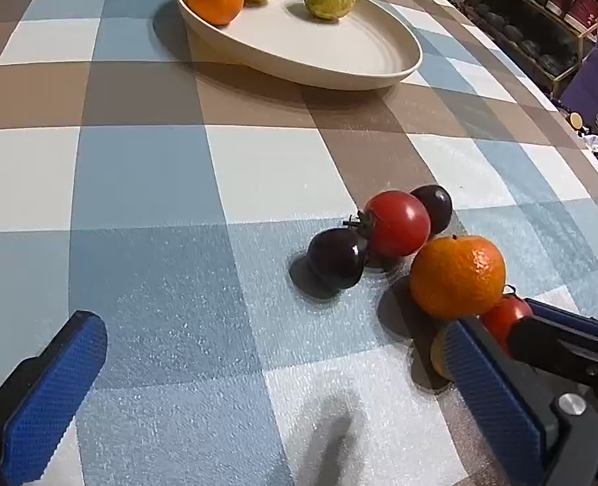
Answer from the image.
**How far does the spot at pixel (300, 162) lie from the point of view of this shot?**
238 millimetres

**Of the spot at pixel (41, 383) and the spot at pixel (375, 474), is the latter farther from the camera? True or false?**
true

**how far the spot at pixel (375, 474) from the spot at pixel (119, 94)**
251 millimetres

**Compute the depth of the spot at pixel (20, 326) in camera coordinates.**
133 millimetres

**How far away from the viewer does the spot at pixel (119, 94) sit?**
228 millimetres

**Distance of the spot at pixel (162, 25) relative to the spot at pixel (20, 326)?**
269 millimetres

